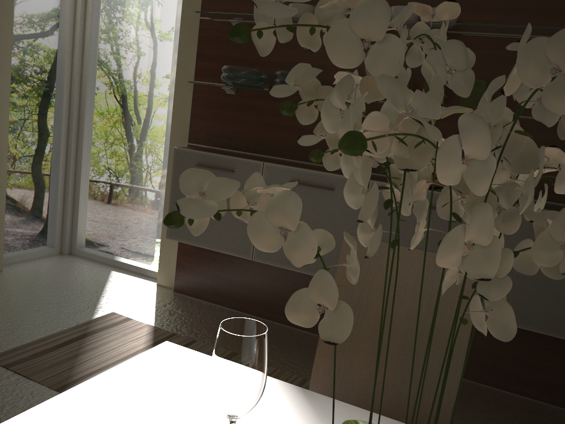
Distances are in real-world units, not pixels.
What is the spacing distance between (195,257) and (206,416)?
113 inches

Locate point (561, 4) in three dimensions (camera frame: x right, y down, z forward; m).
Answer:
(1.36, -1.01, 2.65)

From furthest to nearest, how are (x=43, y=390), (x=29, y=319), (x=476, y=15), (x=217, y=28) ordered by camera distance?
(x=217, y=28)
(x=29, y=319)
(x=476, y=15)
(x=43, y=390)

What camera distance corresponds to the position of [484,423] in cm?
259

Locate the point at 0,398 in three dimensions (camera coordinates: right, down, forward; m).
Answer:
(-1.17, 0.78, 2.30)

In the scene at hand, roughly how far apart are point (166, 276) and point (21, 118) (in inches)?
59.4

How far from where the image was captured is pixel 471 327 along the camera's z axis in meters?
1.28

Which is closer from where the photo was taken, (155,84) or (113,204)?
(155,84)

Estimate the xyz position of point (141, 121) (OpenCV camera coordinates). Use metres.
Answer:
(-1.03, -0.66, 4.03)

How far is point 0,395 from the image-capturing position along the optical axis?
2327mm

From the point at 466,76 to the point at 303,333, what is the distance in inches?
124

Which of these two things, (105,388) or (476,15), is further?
(476,15)

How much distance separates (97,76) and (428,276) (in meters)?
3.53

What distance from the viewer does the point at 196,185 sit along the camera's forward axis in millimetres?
356

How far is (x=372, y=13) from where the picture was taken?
1.01 ft

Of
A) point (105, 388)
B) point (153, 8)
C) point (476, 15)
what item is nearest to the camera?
point (105, 388)

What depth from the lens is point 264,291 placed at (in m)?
3.53

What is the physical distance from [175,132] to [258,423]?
120 inches

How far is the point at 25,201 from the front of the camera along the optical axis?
4.04 m

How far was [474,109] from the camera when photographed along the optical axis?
2.69 metres

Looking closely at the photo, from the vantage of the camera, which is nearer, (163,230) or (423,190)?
(423,190)

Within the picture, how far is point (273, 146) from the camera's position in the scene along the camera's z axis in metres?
3.40

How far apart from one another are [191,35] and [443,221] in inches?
81.7
